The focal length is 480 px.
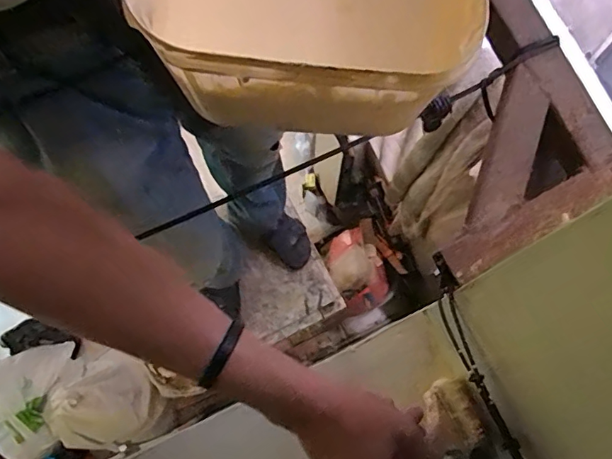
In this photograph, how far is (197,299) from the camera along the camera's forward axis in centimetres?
34.4

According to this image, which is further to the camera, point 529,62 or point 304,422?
point 529,62

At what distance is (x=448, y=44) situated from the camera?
0.215 meters

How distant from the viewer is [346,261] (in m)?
1.757

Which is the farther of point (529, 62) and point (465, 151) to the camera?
point (465, 151)

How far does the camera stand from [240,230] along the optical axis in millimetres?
1314

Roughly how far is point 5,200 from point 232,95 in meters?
0.170

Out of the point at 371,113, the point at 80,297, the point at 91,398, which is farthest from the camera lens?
the point at 91,398

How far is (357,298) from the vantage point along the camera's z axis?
1.774 m

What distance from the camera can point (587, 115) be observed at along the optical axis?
0.409 metres

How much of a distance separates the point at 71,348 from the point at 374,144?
57.81 inches

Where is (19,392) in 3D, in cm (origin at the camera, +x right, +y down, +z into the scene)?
(-105.9, 61.2, 187.2)

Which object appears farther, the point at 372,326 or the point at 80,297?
the point at 372,326

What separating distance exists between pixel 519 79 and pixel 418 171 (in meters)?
0.598

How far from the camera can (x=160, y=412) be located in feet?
6.025

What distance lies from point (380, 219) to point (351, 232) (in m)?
0.116

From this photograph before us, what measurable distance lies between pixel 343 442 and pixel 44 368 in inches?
77.44

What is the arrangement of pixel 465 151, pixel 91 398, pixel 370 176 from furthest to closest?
pixel 370 176 > pixel 91 398 > pixel 465 151

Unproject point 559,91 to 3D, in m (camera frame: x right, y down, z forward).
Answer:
(0.225, -0.122, 0.417)

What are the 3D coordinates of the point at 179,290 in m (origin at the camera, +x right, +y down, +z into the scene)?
(-0.087, 0.043, 0.343)

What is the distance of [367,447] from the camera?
32.4 cm

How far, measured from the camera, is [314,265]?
1.350 m

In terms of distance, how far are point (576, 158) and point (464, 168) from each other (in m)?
0.441
